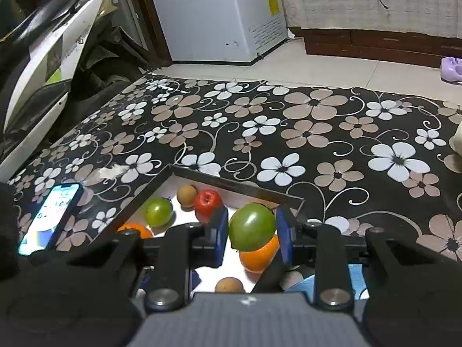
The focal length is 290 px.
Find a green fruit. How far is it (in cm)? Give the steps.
Pixel: (158, 208)
Edge pixels: (158, 197), (158, 227)
Size in the image = 227 - 197 = 30 px
True size ≈ 3.3 cm
Depth = focal length * true size / size in the image = 290 * 3.3 / 30 = 31.9 cm
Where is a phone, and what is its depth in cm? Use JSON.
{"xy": [44, 230], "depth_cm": 33.1}
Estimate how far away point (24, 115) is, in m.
0.875
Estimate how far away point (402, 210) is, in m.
0.262
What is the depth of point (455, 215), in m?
0.235
